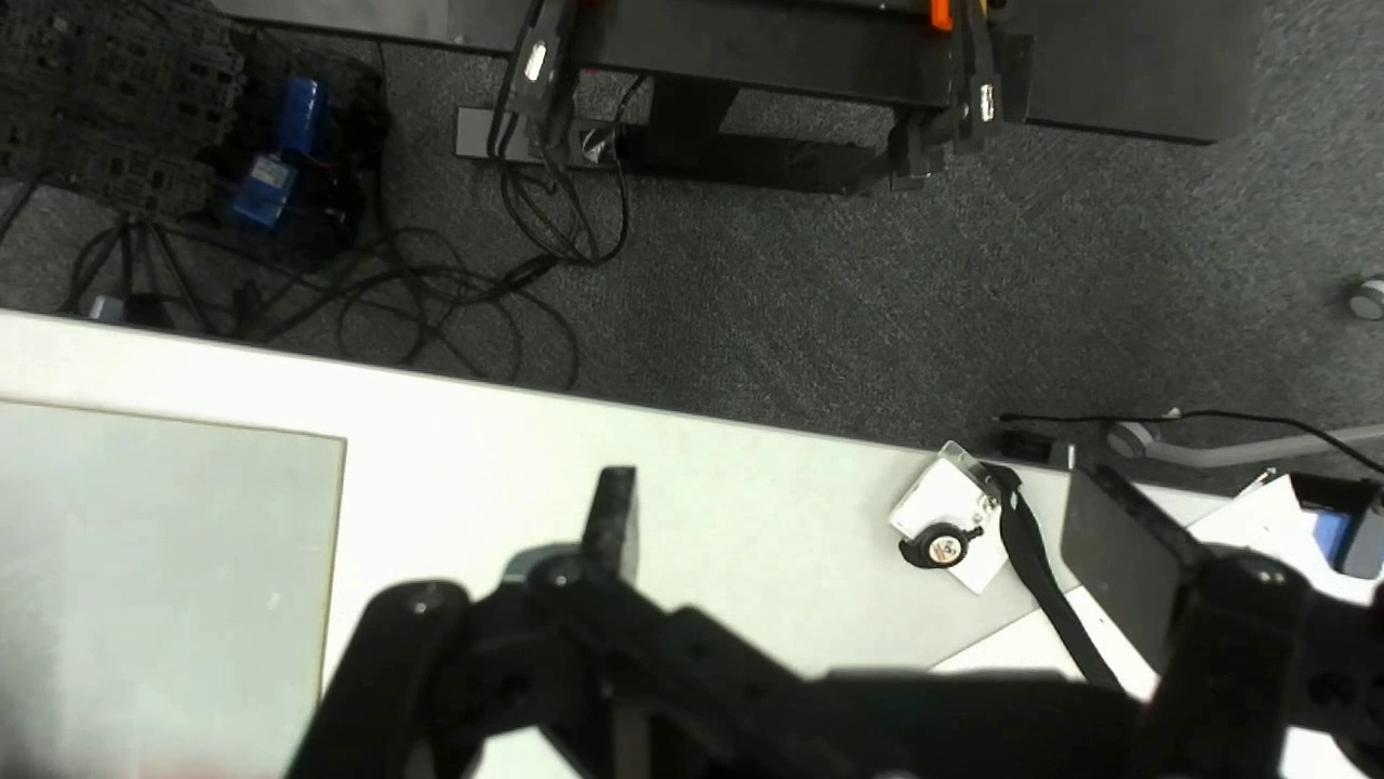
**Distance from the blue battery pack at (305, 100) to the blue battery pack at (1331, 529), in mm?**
It's about 1143 mm.

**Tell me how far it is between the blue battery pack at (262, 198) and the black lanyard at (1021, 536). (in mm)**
I'd say 990 mm.

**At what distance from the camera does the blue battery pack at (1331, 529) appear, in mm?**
The depth is 538 mm.

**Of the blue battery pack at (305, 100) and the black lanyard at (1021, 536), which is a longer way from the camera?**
Looks like the blue battery pack.

